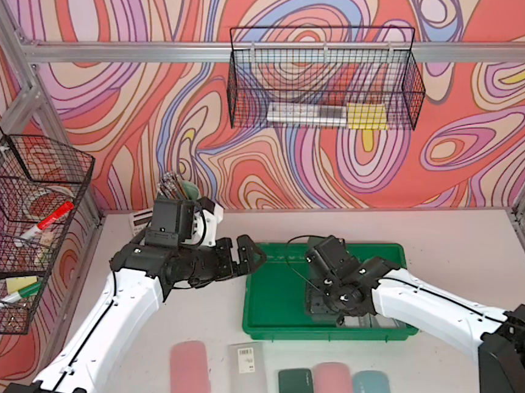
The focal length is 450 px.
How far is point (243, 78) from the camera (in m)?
0.985
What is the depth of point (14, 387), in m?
0.439
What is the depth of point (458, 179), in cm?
119.6
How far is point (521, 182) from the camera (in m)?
1.205
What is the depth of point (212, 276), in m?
0.738
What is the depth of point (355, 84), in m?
0.997
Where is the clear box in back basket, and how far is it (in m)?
(300, 114), 0.835 m
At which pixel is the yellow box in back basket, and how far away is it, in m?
(375, 116), 0.938 m
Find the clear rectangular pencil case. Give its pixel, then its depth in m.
(248, 378), 0.914 m
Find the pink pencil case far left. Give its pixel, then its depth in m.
(190, 392), 0.903 m
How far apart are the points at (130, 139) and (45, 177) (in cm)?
21.2
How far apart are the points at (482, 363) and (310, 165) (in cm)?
76.7
